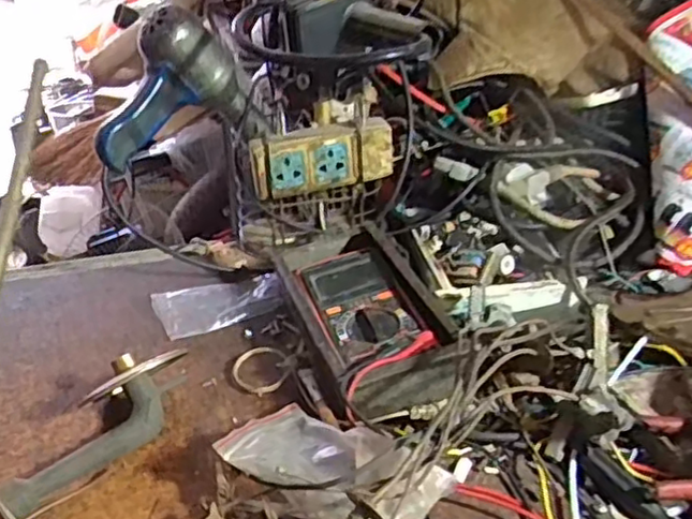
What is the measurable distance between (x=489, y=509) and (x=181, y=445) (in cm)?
23.2

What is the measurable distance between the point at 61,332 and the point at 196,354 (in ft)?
0.462

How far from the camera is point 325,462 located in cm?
49.8

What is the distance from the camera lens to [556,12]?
34.33 inches

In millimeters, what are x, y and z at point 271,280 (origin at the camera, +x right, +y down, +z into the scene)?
(-78, 22, 723)

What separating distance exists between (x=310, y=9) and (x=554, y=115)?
30.6cm

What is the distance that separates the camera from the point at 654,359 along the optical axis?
62.9 centimetres

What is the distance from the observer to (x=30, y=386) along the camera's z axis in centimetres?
57.4

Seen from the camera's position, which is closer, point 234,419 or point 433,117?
point 234,419

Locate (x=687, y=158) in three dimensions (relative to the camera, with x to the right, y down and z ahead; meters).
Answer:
(0.306, -0.086, 0.745)

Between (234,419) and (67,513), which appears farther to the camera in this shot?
(234,419)

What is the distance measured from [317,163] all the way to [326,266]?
10.2 cm

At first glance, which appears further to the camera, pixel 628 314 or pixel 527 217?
pixel 527 217

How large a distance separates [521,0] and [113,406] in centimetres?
62.9

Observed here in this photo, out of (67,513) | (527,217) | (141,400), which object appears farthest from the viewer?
(527,217)

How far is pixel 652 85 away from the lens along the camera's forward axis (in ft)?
2.670

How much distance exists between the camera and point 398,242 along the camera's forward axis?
2.487ft

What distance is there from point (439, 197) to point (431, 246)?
102 millimetres

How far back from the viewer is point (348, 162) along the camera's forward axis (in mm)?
718

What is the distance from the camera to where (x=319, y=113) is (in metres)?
0.733

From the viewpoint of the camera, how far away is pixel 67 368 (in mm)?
596

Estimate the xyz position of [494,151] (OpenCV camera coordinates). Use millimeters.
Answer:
(136, -100, 747)

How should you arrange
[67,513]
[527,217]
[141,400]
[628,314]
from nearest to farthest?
[67,513], [141,400], [628,314], [527,217]
